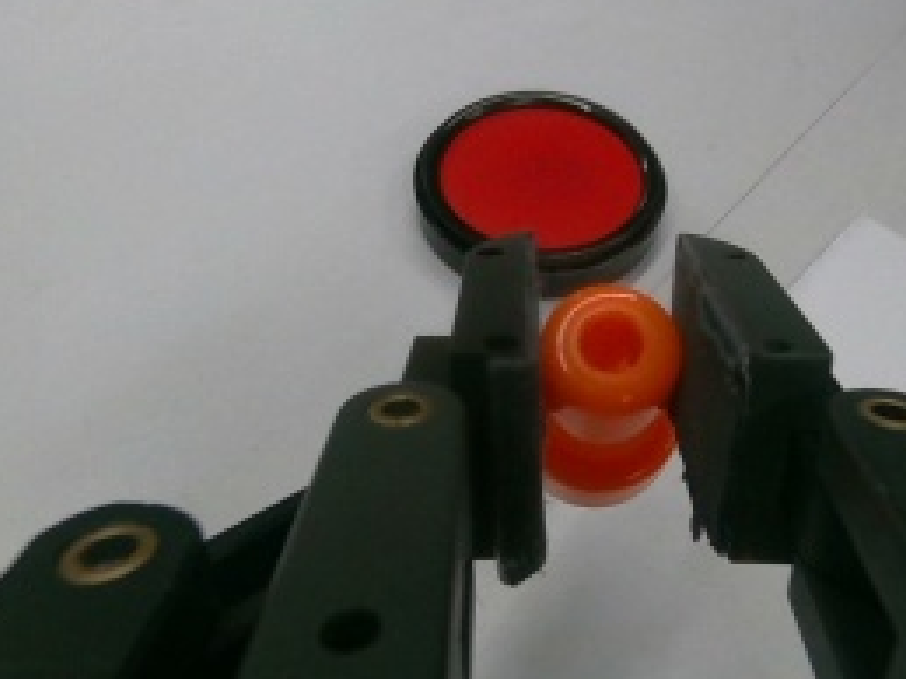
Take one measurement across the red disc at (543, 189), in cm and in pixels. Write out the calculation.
Physical span: about 6.8 cm
Opposite edges: (416, 158), (660, 219)
Apparent span = sqrt((660 - 416)^2 + (219 - 158)^2) = 252 px
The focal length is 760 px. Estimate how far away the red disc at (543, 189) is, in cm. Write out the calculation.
Distance from the camera = focal length * physical span / apparent span = 760 * 6.8 / 252 = 20.5 cm
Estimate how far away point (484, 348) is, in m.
0.08
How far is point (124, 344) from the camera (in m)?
0.18
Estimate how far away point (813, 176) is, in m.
0.23
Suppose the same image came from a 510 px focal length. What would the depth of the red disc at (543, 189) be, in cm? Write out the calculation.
Distance from the camera = focal length * physical span / apparent span = 510 * 6.8 / 252 = 13.8 cm
